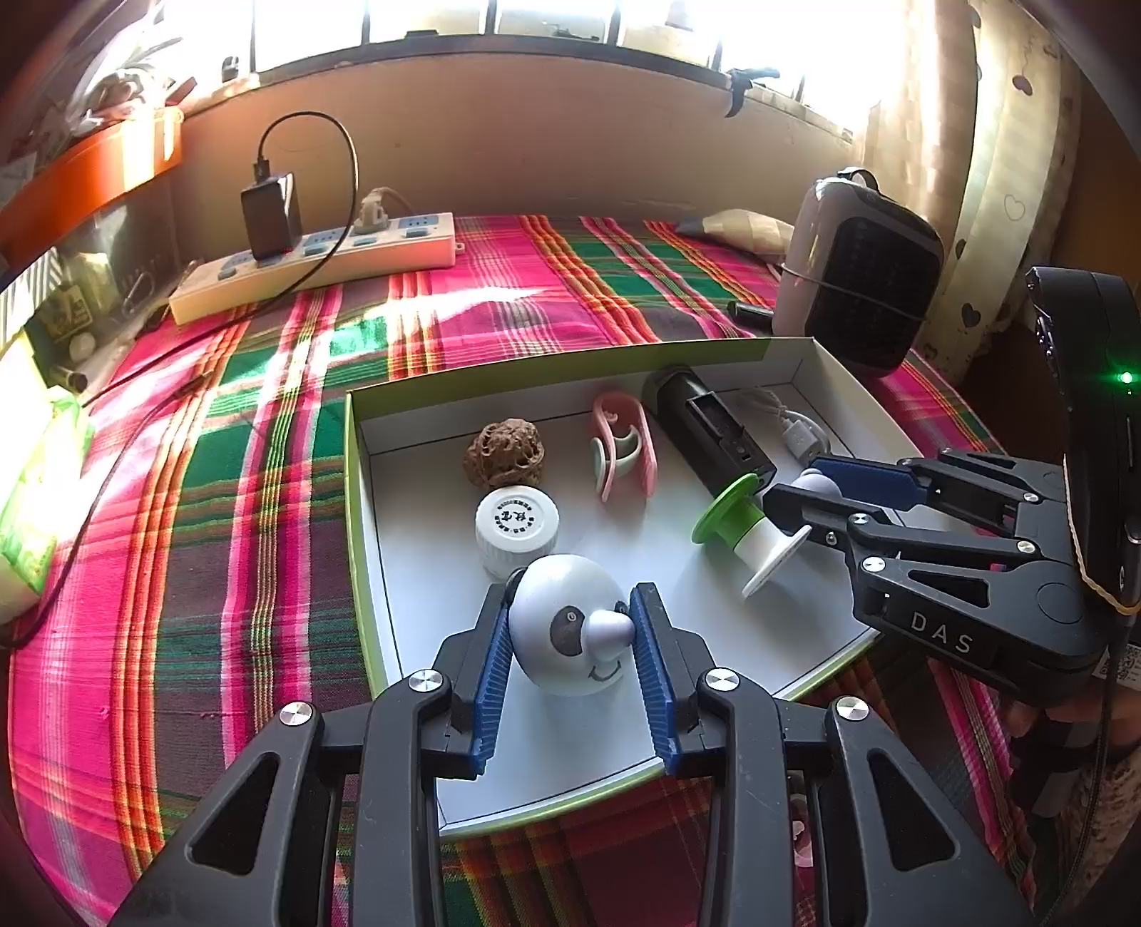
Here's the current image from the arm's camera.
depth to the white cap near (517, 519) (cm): 14
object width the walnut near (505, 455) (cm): 3
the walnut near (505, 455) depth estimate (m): 0.15
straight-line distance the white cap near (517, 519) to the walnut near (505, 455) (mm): 23
